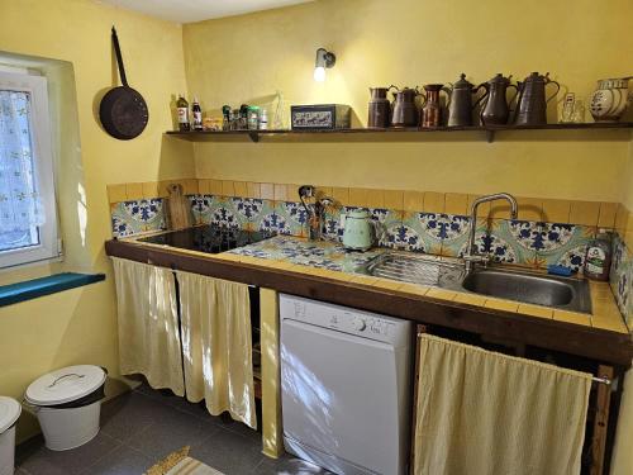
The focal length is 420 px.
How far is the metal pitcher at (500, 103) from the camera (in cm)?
161.4
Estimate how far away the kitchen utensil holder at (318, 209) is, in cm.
228.7
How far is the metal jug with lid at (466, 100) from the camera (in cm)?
169.2
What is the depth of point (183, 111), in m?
2.498
